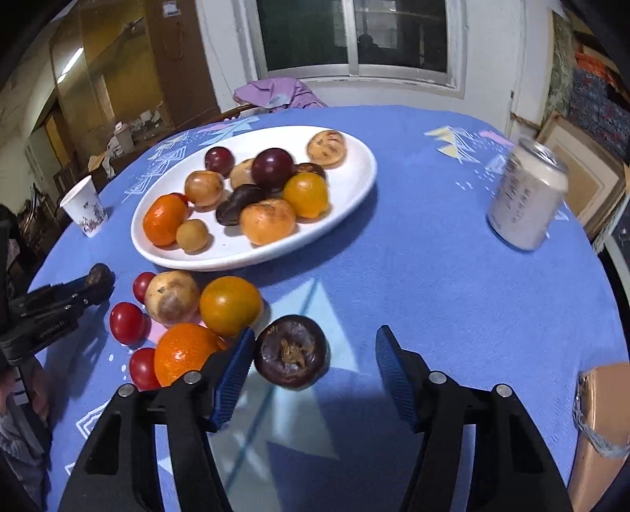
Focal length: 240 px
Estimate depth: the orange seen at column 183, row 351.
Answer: 102 millimetres
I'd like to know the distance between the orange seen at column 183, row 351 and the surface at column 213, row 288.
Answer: 41 millimetres
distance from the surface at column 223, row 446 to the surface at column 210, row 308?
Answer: 82 millimetres
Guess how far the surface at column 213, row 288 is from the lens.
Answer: 131 millimetres
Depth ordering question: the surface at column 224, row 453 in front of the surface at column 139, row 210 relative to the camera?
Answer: yes
